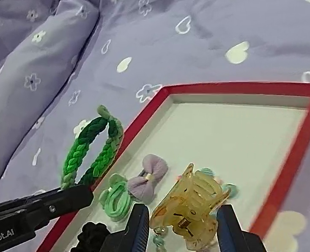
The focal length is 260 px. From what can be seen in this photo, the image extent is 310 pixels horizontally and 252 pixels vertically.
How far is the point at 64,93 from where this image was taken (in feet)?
2.100

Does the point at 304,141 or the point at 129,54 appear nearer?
the point at 304,141

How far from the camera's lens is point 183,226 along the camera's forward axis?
0.124 metres

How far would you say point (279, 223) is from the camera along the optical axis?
0.156 metres

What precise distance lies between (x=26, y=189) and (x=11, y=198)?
0.058 meters

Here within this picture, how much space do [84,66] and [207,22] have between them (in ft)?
1.210

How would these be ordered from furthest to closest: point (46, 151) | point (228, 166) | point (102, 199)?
point (46, 151), point (102, 199), point (228, 166)

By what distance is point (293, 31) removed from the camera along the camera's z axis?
277 millimetres

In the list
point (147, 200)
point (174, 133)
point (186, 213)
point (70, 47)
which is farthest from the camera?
point (70, 47)

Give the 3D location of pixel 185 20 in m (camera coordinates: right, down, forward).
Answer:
(0.052, -0.193, 0.444)

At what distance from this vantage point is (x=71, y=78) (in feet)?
2.210

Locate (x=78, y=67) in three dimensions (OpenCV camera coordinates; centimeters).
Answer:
(-20.9, -16.0, 68.1)

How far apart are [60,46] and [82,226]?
531mm

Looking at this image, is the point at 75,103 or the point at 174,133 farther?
the point at 75,103

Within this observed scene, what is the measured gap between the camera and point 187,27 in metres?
0.435

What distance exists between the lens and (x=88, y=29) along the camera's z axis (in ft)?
2.293

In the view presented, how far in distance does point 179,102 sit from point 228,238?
0.262 meters

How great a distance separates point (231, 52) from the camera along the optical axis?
35.0 cm

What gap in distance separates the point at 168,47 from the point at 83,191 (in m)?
0.317

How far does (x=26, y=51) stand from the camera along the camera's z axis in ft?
2.075

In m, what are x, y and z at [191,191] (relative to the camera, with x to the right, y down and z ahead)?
(0.019, 0.035, 0.135)

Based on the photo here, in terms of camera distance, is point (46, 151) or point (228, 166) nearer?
point (228, 166)

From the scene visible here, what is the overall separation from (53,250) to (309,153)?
0.288 metres
